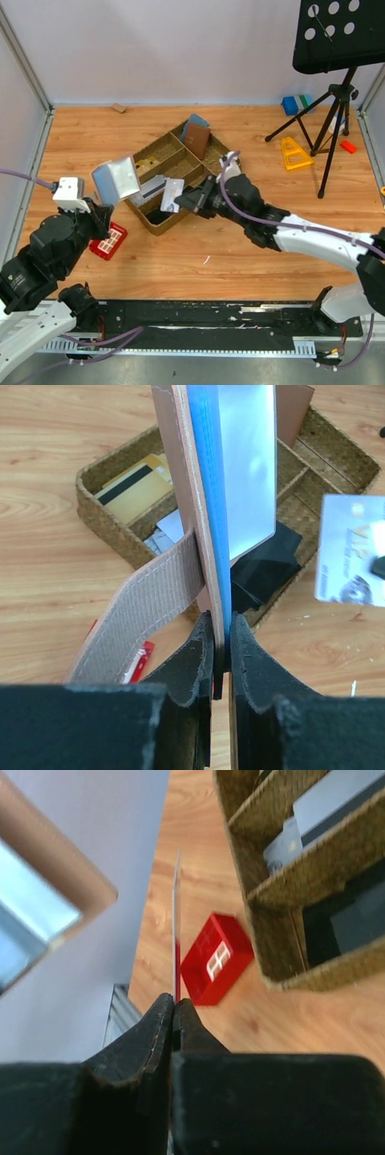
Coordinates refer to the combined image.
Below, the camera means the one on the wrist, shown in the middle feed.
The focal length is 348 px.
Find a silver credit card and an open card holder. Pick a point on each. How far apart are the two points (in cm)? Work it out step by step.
Silver credit card: pixel (354, 549), depth: about 26.5 cm
Open card holder: pixel (246, 466), depth: about 18.0 cm
Difference in the image plane: about 9.5 cm
Depth difference = 26.5 - 18.0 = 8.5 cm
Straight-line distance = sqrt(difference in the image plane^2 + depth difference^2) = sqrt(9.5^2 + 8.5^2) = 12.7 cm
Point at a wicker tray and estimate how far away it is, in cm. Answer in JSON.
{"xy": [100, 517], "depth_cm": 37.1}
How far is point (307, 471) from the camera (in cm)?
46.2
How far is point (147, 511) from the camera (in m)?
0.371
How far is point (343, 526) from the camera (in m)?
0.270
